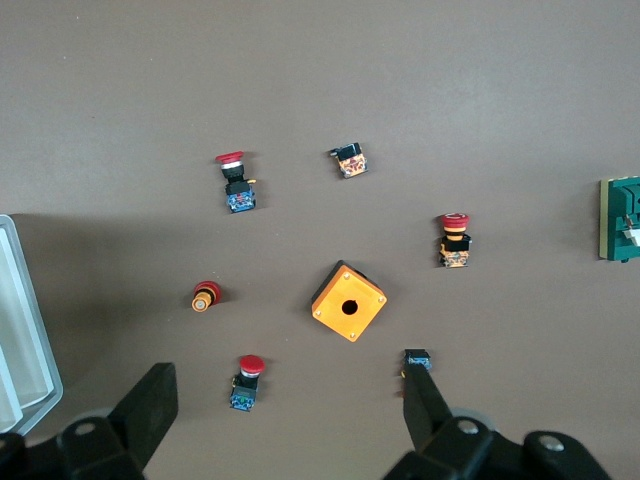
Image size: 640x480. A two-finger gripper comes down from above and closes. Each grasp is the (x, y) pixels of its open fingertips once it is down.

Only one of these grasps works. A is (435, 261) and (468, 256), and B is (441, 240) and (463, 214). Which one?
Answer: A

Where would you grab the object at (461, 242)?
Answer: [[433, 240], [472, 237]]

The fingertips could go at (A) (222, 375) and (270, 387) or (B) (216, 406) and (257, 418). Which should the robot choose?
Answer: A

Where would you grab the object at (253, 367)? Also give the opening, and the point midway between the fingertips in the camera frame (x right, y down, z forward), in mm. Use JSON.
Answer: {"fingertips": [[228, 375], [264, 384]], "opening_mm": 58, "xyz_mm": [-118, 210, 598]}

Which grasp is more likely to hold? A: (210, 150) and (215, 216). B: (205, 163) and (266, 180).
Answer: B

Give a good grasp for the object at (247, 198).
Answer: [[219, 185], [257, 177]]

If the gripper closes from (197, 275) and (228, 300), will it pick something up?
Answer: No

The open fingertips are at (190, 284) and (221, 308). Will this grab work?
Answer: Yes

